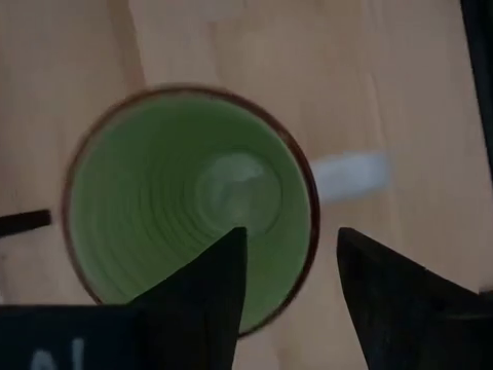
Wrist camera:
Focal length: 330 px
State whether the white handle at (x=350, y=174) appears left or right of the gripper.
right

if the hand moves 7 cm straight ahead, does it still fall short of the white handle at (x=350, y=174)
Yep

